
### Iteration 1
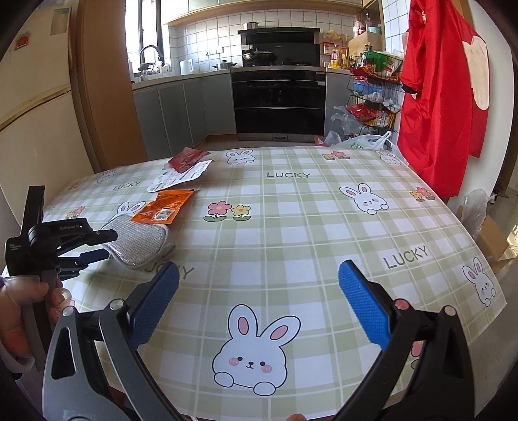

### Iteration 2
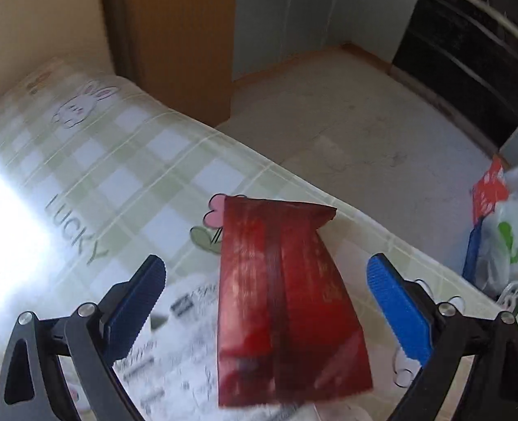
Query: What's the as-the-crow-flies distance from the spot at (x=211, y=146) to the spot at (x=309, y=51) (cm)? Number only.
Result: 117.3
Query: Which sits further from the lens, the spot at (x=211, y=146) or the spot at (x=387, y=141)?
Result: spot at (x=387, y=141)
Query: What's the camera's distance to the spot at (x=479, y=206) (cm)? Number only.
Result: 80.2
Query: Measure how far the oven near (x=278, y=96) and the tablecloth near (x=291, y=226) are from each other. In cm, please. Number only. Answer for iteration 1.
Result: 179.8
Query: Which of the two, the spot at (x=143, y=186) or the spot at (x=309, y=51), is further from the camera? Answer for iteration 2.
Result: spot at (x=309, y=51)
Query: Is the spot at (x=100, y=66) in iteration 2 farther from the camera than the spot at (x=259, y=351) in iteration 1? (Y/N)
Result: Y
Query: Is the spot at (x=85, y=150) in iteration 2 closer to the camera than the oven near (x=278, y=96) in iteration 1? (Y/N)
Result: Y
